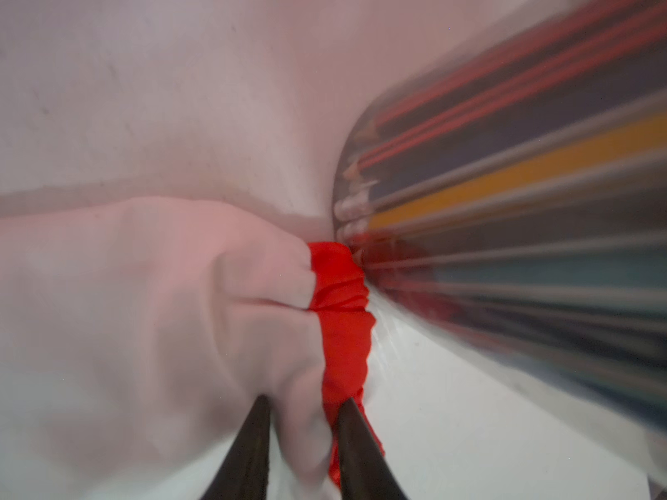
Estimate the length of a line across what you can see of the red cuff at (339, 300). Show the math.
Physical size ≈ 4.5 cm
Edge pixels: (331, 242), (354, 400)
Apparent size = √((354 - 331)² + (400 - 242)²) = 160 px
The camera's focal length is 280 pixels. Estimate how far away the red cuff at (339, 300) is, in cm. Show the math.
Distance from the camera = focal length × physical size / apparent size = 280 × 4.5 / 160 = 7.9 cm
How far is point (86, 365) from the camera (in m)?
0.070
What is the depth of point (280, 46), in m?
0.085
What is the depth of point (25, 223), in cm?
6.5
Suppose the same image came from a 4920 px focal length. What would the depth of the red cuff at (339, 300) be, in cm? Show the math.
Distance from the camera = focal length × physical size / apparent size = 4920 × 4.5 / 160 = 138.4 cm
